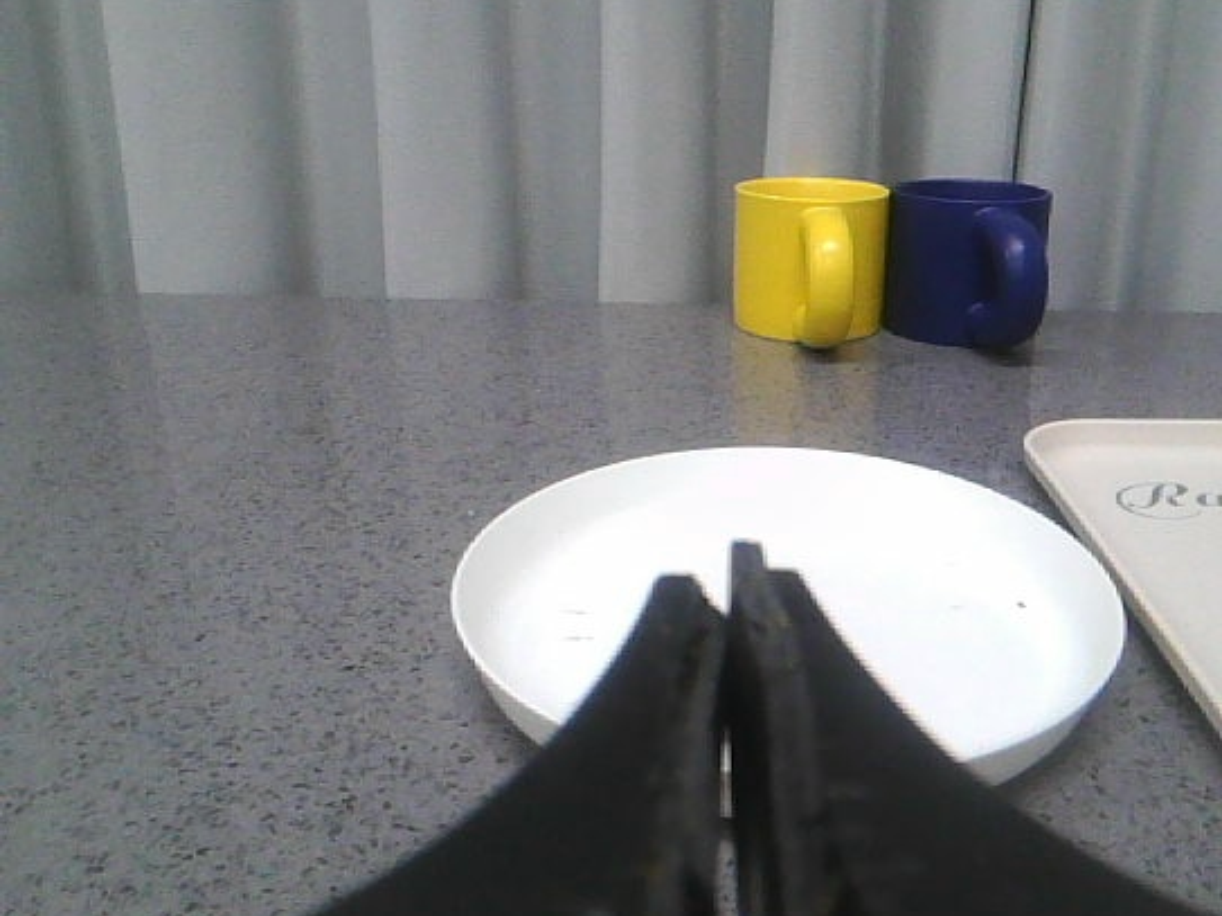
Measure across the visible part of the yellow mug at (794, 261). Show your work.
Physical size: about 8.4 cm
Edge pixels: (733, 259), (882, 265)
Size in the image = sqrt((882 - 733)^2 + (265 - 259)^2) = 149 px
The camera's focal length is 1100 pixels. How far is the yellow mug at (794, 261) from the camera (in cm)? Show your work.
Distance = focal length * physical size / size in the image = 1100 * 8.4 / 149 = 62.0 cm
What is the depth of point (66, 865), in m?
0.23
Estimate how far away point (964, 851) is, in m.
0.07
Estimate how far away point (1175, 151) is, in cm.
67.4
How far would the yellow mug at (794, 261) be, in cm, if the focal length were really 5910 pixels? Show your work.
Distance = focal length * physical size / size in the image = 5910 * 8.4 / 149 = 333.2 cm
